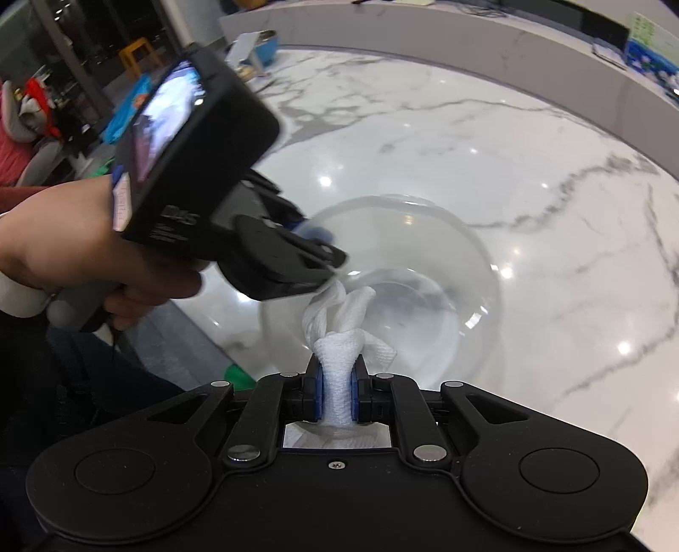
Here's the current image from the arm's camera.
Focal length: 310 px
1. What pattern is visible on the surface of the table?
The surface shows irregular grey veins on a white background.
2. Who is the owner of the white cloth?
The photo cannot show this.
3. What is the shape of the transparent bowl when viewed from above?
Round
4. Determine whether the spot at (x=115, y=105) is positioned at a distance of less than 60 in from the camera.
no
5. Which one is less deep in the scene, the white cloth located at (x=340, y=336) or the spot at (x=481, y=33)?
white cloth located at (x=340, y=336)
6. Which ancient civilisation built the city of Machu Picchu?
The Inca civilisation
7. Assess if the spot at (x=546, y=201) is at a larger distance from the camera than the spot at (x=138, y=212).
yes
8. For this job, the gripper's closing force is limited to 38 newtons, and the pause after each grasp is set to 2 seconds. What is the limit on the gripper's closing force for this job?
The closing force is limited to 38 newtons.
